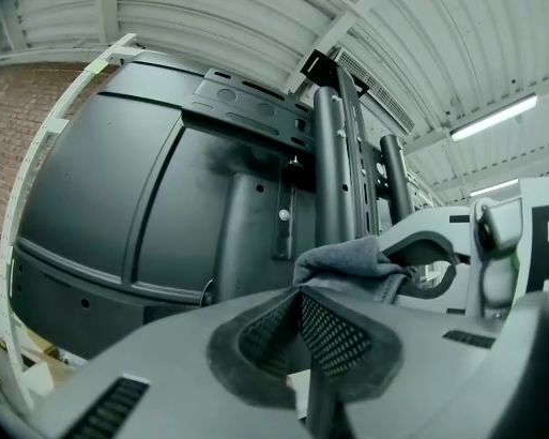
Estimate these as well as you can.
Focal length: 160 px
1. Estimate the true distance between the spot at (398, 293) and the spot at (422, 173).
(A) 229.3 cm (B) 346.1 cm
B
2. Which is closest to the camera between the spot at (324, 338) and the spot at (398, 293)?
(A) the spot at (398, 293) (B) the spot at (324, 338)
B
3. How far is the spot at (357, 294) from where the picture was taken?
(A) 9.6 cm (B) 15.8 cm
A
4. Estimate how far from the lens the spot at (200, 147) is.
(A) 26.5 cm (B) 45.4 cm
A
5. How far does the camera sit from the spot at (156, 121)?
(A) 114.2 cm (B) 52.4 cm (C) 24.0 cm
C
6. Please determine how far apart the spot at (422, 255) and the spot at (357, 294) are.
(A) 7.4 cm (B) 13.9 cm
A
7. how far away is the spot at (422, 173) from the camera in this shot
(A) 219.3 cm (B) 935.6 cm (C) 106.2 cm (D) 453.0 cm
A
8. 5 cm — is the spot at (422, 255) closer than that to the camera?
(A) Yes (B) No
B
